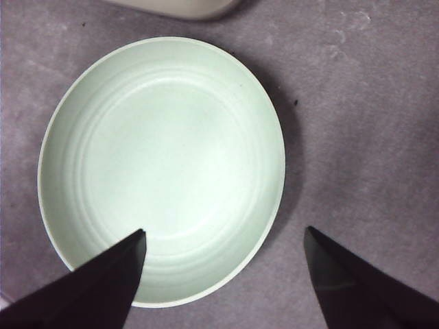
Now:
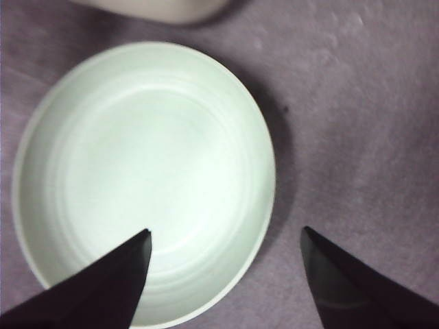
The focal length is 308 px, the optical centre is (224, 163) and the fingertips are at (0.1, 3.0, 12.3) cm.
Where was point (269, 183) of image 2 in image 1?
[278, 172]
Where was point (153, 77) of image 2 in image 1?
[169, 70]
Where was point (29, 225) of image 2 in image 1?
[53, 208]
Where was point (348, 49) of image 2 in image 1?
[355, 44]
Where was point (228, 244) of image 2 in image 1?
[238, 229]
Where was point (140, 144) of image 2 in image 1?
[156, 134]
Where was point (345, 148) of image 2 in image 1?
[352, 140]
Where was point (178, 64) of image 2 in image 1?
[193, 58]
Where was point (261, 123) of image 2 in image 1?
[272, 115]
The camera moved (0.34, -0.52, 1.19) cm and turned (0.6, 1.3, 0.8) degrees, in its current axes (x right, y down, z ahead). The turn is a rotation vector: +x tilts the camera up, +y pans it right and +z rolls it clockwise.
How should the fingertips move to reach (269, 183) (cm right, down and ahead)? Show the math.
Same point in image 1: (278, 172)
Lens distortion: small
Without the rotation = (278, 172) rotated by (-0.6, -1.3, -0.8) degrees = (271, 174)
Parallax in y = 174 − 183 = -9 px, too small to triangulate
Estimated depth ≈ 19.7 cm
Right of the camera = (x − centre x) × depth ÷ focal length = (269 − 224) × 19.7 ÷ 308 = 2.9 cm
Down from the camera = (y − centre y) × depth ÷ focal length = (183 − 163) × 19.7 ÷ 308 = 1.3 cm
From the fingertips = (right, down, depth) − fingertips = (2.9, 1.3, 19.7) − (0.1, 3.0, 12.3) = (2.8, -1.7, 7.4) cm
Is that point where the fingertips would close? no
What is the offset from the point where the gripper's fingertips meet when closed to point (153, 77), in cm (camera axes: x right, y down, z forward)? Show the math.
Same point in image 1: (169, 70)
Lens distortion: small
Without the rotation = (169, 70) rotated by (-0.6, -1.3, -0.8) degrees = (161, 74)
Parallax in x = 161 − 153 = 8 px, too small to triangulate
Estimated depth ≈ 25.0 cm
Right of the camera = (x − centre x) × depth ÷ focal length = (153 − 224) × 25.0 ÷ 308 = -5.8 cm
Down from the camera = (y − centre y) × depth ÷ focal length = (77 − 163) × 25.0 ÷ 308 = -7.0 cm
From the fingertips = (right, down, depth) − fingertips = (-5.8, -7.0, 25.0) − (0.1, 3.0, 12.3) = (-5.9, -10.0, 12.7) cm
Is that point where the fingertips would close? no
